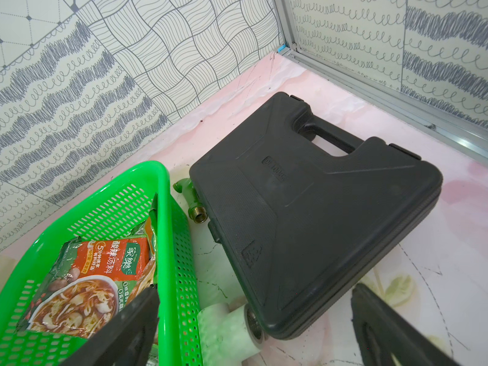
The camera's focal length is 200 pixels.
### I need the green fitting lined up with the gripper without moving the gripper. Should I move it left or right, as it appears in the image?
Right.

### From the camera's view, does the green basket at [105, 216] sit to the right or to the left of the green fitting?
Left.

### Say left or right: where is the black case at [310, 214] relative to the gripper in the picture?
Right.

### To end up at the black case at [310, 214], does the green basket at [105, 216] have to move farther from the camera or closer to it?
Closer.

